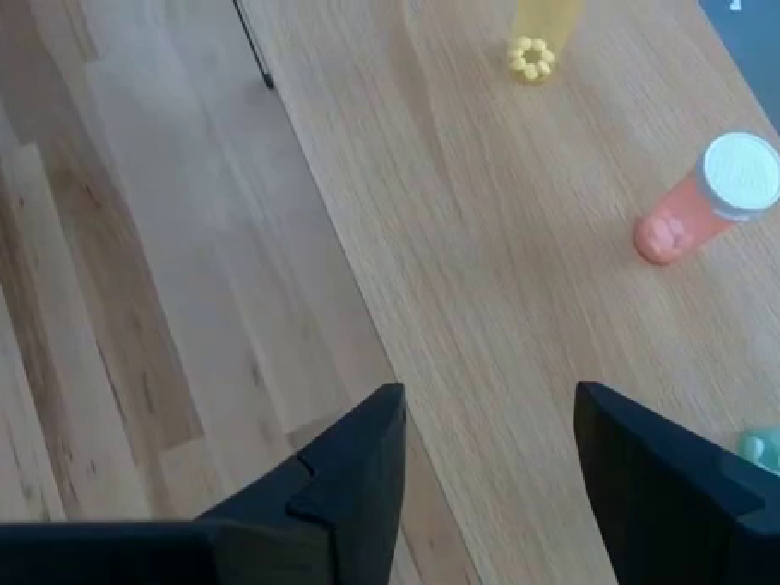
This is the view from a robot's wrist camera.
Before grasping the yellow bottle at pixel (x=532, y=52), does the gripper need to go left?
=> no
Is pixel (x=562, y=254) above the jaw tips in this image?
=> Yes.
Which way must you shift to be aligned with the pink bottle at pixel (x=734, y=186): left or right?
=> Right, that's it.
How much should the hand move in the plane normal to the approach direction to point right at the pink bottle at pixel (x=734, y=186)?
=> Shift 7.7cm right and 3.2cm up.
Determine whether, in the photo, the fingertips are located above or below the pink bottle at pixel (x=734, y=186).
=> In the photo, the fingertips are below the pink bottle at pixel (x=734, y=186).
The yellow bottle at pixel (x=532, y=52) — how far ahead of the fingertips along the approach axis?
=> 16.3cm forward.
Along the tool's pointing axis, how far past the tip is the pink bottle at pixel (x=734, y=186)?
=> Still 7.6cm.
